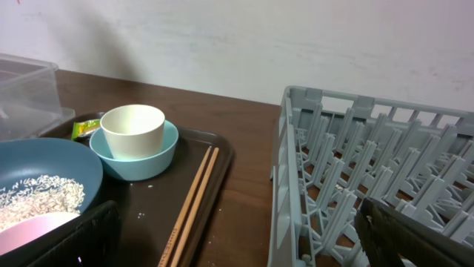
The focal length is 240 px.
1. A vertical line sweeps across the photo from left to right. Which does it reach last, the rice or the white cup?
the white cup
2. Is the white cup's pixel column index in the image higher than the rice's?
yes
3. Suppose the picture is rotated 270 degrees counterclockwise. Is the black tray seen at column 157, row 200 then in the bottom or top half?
top
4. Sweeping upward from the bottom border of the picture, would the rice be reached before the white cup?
yes
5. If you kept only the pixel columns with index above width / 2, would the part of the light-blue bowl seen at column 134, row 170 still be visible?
no
